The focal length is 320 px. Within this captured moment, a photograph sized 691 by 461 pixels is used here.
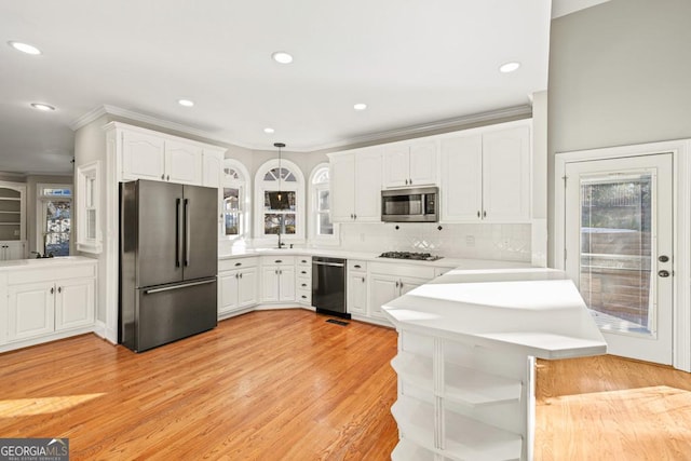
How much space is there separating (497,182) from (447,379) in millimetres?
2739

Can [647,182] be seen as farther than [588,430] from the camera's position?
Yes

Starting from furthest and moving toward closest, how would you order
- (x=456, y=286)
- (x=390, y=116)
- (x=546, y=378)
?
(x=390, y=116), (x=546, y=378), (x=456, y=286)

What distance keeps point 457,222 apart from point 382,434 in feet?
8.19

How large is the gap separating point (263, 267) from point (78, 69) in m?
3.02

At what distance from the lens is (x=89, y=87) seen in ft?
10.1

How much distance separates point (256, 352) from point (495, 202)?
302cm

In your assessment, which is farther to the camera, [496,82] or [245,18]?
[496,82]

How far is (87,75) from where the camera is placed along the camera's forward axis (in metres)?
2.82

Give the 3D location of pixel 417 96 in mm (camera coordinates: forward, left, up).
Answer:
(3332, -753, 1403)

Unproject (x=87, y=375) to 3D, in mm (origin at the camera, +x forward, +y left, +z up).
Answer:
(2797, 2266, -1273)

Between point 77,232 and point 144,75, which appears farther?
point 77,232

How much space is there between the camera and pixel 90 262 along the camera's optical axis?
3.79 m

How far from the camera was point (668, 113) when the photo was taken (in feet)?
9.75

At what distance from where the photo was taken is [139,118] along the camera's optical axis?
3.82 metres

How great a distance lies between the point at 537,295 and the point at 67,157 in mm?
8161

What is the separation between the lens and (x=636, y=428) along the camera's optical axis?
2.07 metres

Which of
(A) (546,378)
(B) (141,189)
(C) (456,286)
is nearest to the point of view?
(C) (456,286)

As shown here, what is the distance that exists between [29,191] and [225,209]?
6.48 meters

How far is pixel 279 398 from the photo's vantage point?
2406 millimetres

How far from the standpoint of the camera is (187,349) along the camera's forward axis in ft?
11.0

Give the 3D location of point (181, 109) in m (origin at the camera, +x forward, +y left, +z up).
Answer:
(3.67, 1.89, 1.40)

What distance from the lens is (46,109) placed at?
370 cm
